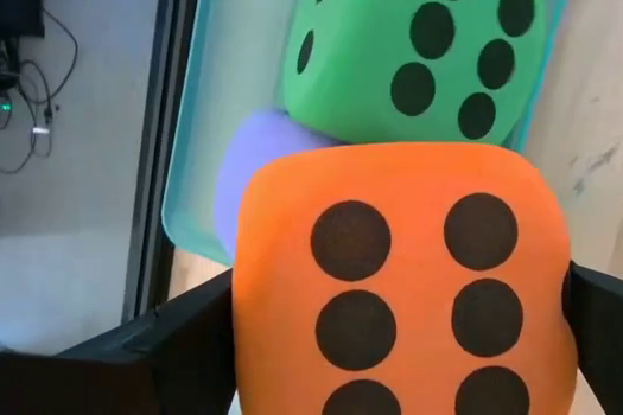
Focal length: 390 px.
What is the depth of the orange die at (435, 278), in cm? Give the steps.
Real span ≈ 7.5 cm
Opposite edges: (234, 278), (564, 278)
Apparent span = 564 − 234 = 330 px
Distance = focal length × real span / apparent span = 390 × 7.5 / 330 = 8.9 cm
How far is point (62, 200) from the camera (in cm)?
166.2
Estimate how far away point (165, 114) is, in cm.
29.5
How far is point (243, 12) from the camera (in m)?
0.27
